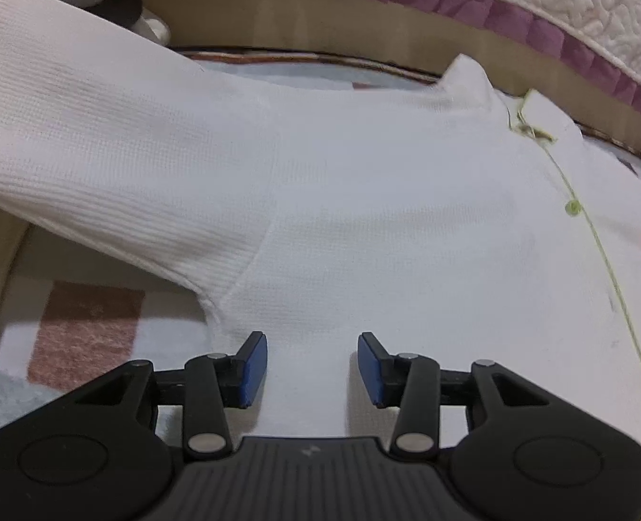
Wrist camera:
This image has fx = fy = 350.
camera proximity pixel column 385, row 32 vs pixel column 283, row 275: pixel column 283, row 275
pixel column 51, row 262 → pixel column 502, row 305 length: 30.5 centimeters
farther of pixel column 559, row 103 and pixel column 51, row 262: pixel column 559, row 103
camera-to-pixel column 177, row 70 distance: 18.0 centimeters
pixel column 58, row 367 depth value: 15.8 centimeters
distance camera to pixel column 502, row 305: 21.4 centimeters
